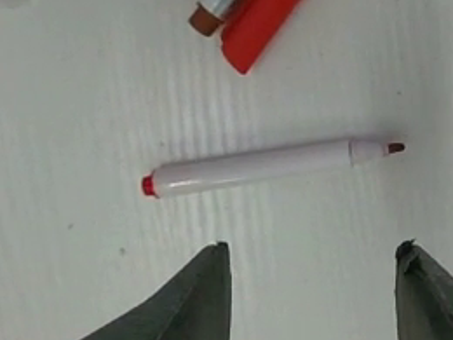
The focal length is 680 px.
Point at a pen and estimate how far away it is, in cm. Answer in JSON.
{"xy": [178, 178], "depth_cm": 22.8}
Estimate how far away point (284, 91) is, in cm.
22.1
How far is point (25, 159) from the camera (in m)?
0.239
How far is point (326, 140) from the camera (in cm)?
22.3
